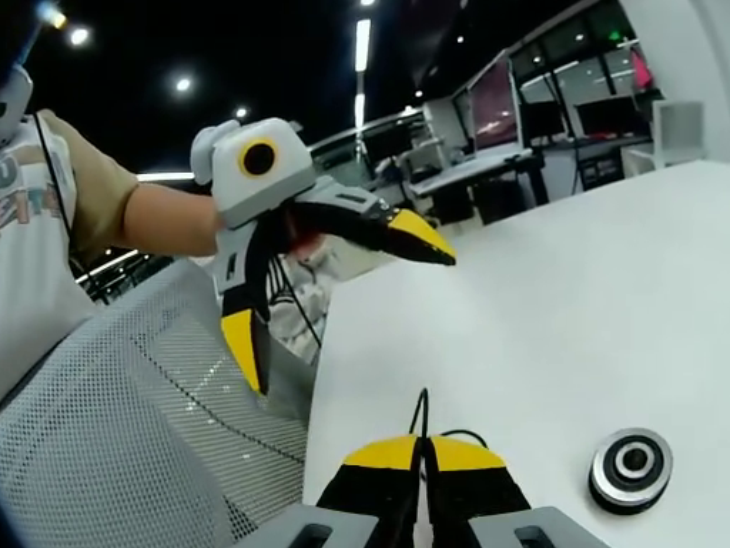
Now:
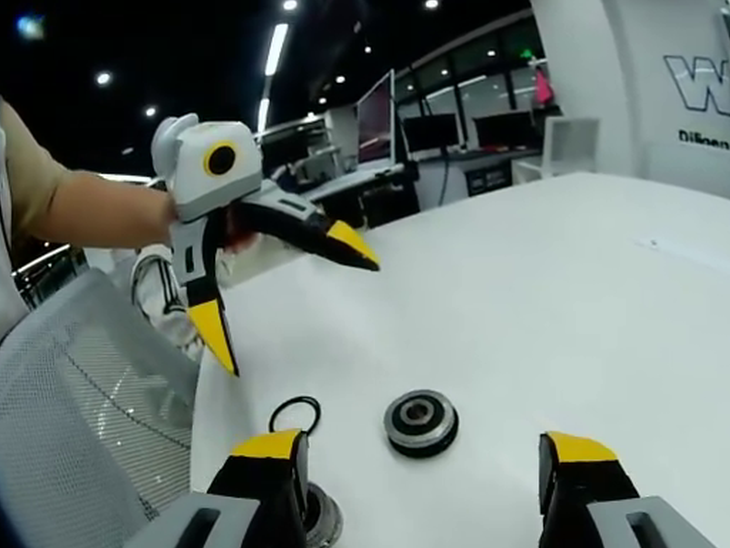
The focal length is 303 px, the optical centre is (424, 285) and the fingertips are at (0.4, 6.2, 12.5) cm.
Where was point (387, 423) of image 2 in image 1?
[592, 464]
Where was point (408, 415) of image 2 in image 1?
[624, 461]
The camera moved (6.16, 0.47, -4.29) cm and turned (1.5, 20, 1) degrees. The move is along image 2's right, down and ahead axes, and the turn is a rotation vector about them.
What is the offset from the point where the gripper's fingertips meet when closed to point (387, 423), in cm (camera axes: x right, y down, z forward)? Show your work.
In image 1: (592, 464)
Lens distortion: too large to triangulate
Depth by eye ≈ 16.4 cm
Right of the camera ≈ -2.2 cm
Down from the camera ≈ 8.1 cm
From the fingertips = (right, down, depth) - fingertips = (-2.2, 8.1, 16.4) - (0.4, 6.2, 12.5) = (-2.6, 1.9, 3.9) cm
Would closing now pinch that exact spot? no
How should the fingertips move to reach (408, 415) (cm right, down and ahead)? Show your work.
In image 1: (624, 461)
Lens distortion: too large to triangulate
Depth by eye ≈ 16.6 cm
Right of the camera ≈ -1.0 cm
Down from the camera ≈ 7.6 cm
From the fingertips = (right, down, depth) - fingertips = (-1.0, 7.6, 16.6) - (0.4, 6.2, 12.5) = (-1.4, 1.4, 4.1) cm
Would closing now pinch that exact spot? no
